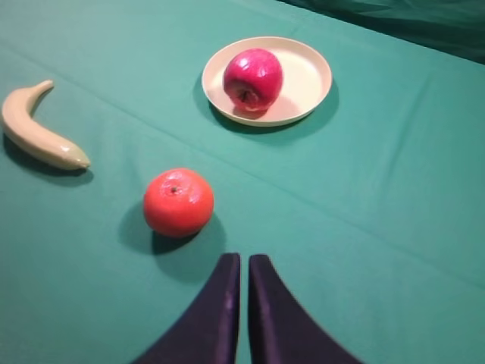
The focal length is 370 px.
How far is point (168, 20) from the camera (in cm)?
68.1
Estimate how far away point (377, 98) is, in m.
0.569
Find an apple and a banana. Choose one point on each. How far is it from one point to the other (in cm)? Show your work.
Apple: at (253, 73), depth ~ 47.9 cm
Banana: at (46, 145), depth ~ 45.7 cm
Gap across the image ~ 27.0 cm
Depth gap = 47.9 - 45.7 = 2.2 cm
Total distance = sqrt(gap across the image**2 + depth gap**2) = sqrt(27.0**2 + 2.2**2) = 27.1 cm
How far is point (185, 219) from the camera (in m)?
0.380
